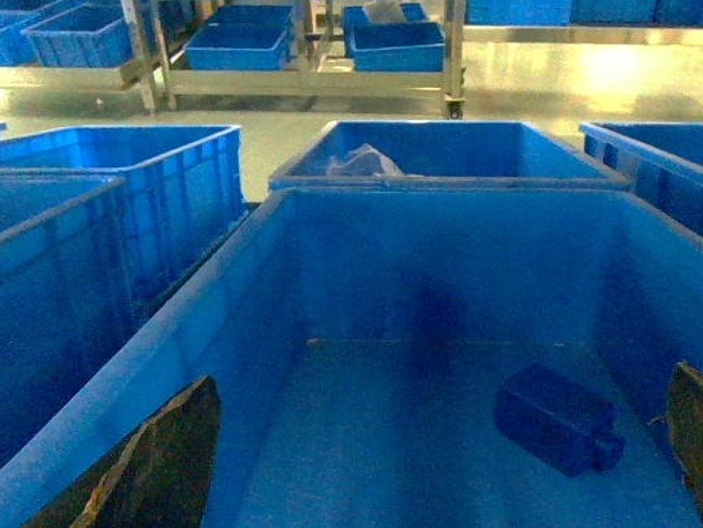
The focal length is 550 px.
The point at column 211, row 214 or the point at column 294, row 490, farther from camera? The point at column 211, row 214.
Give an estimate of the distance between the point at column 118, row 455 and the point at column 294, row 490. 12.7 inches.
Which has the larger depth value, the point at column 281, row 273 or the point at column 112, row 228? The point at column 112, row 228.
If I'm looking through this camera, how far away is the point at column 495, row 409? 16.1 inches.
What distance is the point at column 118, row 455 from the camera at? 3.0 inches.
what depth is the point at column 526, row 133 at 34.6 inches.
